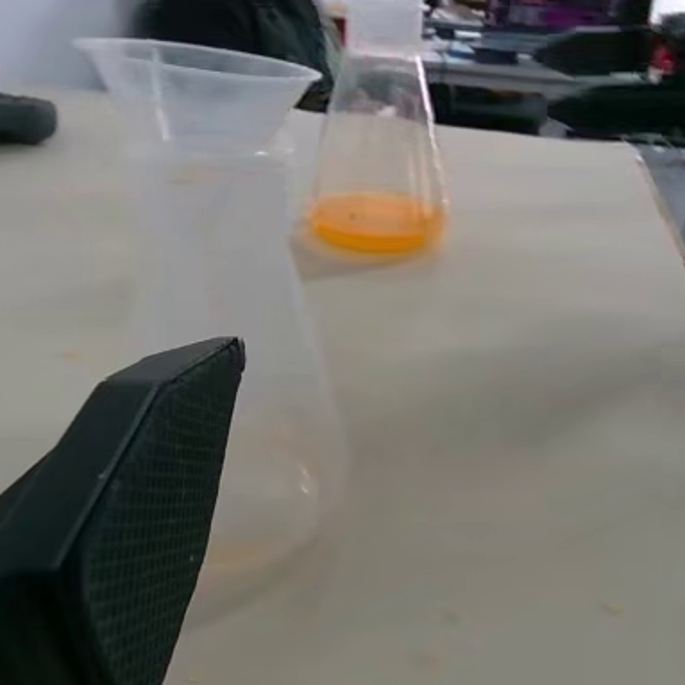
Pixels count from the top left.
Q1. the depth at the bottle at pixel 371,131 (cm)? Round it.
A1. Approximately 41 cm.

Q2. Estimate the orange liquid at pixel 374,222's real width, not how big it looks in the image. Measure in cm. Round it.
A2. Approximately 4 cm.

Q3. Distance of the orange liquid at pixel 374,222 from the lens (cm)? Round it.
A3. Approximately 44 cm.

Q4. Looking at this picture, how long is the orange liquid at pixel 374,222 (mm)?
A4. Approximately 86 mm.

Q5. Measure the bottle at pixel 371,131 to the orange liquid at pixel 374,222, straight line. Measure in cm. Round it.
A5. Approximately 6 cm.

